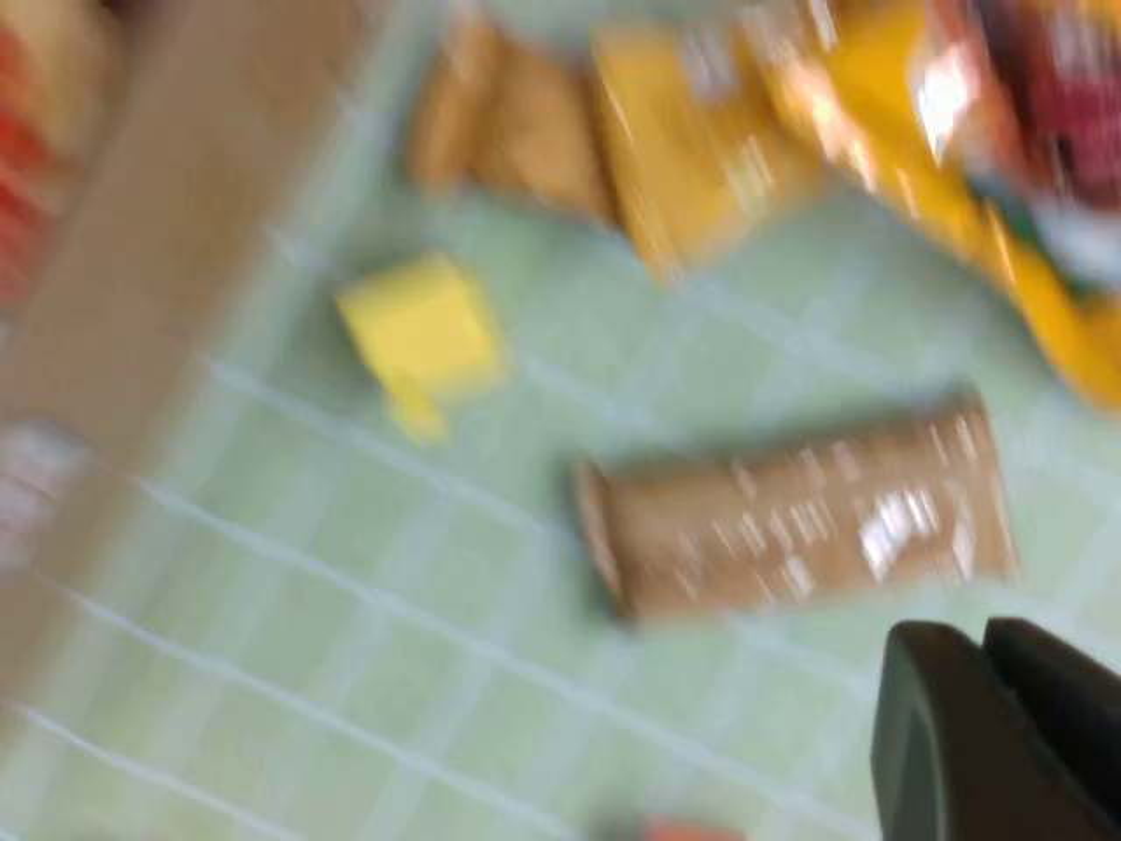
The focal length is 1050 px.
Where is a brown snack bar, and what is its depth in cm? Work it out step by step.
Position in the image: (894, 503)
Edge pixels: (595, 555), (1000, 485)
Size in the image = sqrt((1000 - 595)**2 + (555 - 485)**2) = 411 px
True size ~ 12.8 cm
Distance from the camera = focal length * true size / size in the image = 1050 * 12.8 / 411 = 32.7 cm
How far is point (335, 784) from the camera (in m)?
0.361
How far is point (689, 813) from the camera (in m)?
0.362
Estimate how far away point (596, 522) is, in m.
0.332
